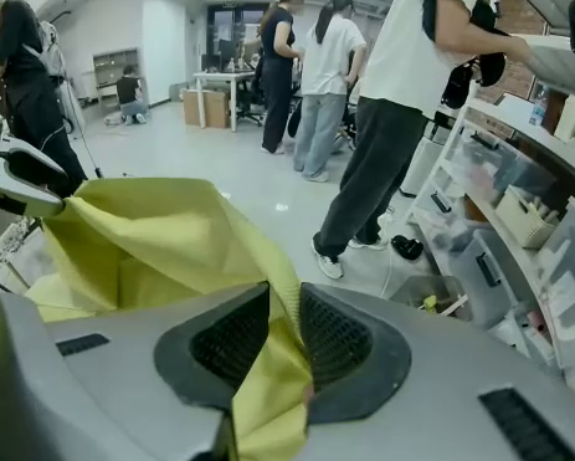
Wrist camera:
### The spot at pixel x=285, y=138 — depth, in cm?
220

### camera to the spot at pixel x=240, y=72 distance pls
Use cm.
202

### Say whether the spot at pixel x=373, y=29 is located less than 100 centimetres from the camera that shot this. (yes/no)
no

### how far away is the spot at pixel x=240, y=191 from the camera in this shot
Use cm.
144

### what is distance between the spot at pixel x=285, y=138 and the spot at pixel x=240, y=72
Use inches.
48

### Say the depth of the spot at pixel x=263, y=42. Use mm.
1081

